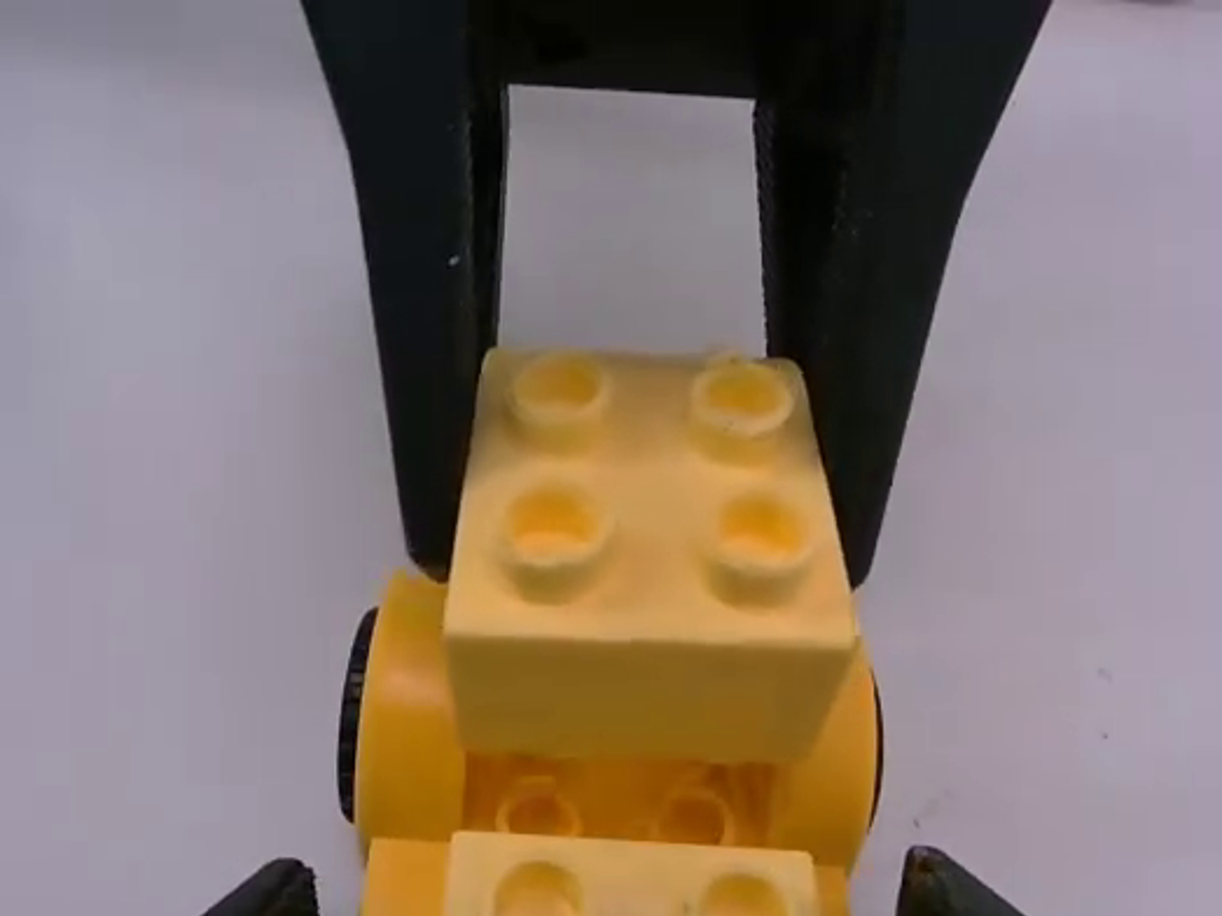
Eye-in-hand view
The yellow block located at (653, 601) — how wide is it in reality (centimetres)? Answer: Approximately 3.2 cm.
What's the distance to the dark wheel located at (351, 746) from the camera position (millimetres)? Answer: Approximately 102 mm.
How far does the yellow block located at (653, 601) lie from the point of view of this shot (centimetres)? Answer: Approximately 7.3 cm.
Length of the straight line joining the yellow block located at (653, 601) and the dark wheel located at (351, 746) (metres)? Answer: Approximately 0.046 m.
